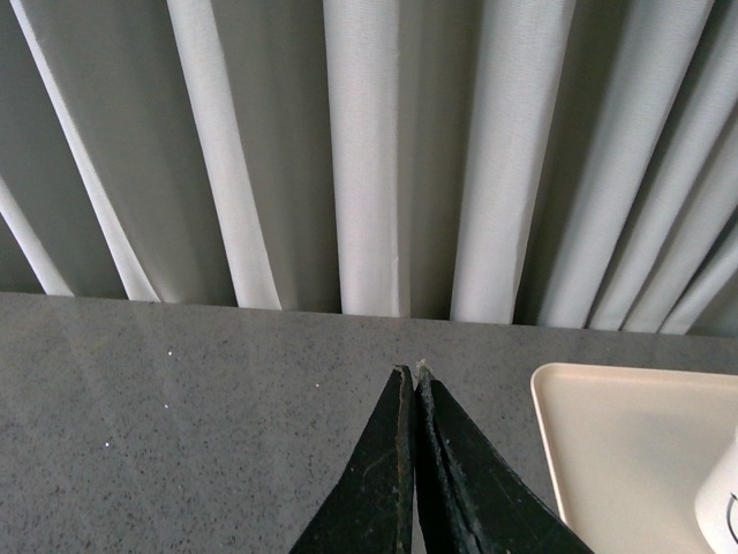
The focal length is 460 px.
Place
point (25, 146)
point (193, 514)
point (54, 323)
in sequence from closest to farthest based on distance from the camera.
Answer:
point (193, 514) → point (25, 146) → point (54, 323)

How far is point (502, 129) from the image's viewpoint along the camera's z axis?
1.306 ft

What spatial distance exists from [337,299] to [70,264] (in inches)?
13.01

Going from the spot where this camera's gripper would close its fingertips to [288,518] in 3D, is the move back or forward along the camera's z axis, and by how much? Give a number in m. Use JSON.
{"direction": "forward", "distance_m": 0.242}

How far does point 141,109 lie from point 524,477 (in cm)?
48.0

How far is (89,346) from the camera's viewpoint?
50.5cm

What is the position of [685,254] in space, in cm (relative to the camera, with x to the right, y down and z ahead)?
(31.0, -2.9, 44.4)

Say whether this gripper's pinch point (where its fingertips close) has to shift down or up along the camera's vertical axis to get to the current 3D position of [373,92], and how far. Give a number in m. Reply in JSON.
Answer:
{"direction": "up", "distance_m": 0.180}

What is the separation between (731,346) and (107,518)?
636 millimetres

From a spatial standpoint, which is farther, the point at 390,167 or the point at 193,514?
the point at 390,167

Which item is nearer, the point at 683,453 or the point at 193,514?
the point at 193,514

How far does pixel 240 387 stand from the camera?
1.497 feet

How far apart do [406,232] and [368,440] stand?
41.2 cm

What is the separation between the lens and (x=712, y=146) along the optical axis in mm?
374

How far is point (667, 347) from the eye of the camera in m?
0.51

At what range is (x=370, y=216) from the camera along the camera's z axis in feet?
1.51

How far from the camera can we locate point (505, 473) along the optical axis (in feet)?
0.22

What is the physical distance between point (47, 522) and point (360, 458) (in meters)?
0.39

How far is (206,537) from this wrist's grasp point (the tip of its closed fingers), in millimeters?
307

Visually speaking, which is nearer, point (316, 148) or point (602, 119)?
point (602, 119)

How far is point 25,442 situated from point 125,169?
26.6cm

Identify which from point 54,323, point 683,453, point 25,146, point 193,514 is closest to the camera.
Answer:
point 193,514

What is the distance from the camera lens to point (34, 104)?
46.0 cm

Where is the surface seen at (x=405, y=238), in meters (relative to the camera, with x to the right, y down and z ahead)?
(0.039, -0.047, 0.481)

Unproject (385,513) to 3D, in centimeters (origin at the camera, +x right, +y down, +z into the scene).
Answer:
(0.2, 3.0, 6.0)

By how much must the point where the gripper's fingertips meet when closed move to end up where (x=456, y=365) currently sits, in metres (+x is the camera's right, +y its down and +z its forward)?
(0.084, 0.064, 0.382)

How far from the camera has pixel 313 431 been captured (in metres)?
0.41
